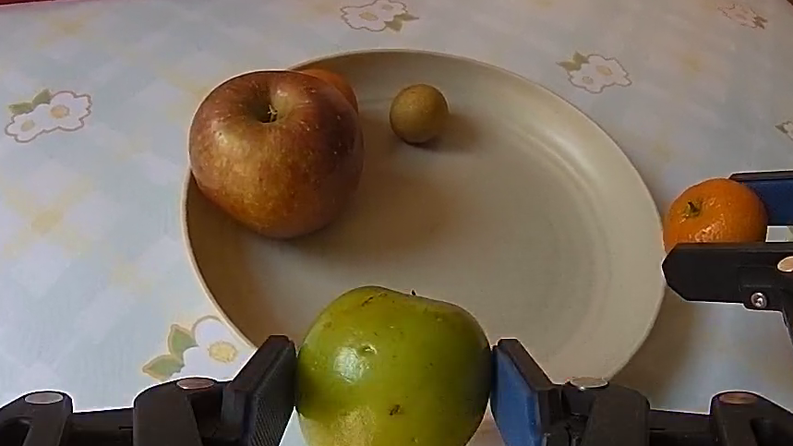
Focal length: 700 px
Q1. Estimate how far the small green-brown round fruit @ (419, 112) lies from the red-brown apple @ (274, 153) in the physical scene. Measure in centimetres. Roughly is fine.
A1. 10 cm

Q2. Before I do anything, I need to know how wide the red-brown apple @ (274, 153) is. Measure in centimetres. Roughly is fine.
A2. 6 cm

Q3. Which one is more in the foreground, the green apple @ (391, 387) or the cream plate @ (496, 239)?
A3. The green apple

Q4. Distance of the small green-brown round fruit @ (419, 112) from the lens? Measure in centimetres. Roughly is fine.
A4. 31 cm

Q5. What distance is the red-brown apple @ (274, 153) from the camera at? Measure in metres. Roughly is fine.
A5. 0.24 m

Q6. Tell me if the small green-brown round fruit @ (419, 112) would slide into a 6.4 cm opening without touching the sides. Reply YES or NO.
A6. YES

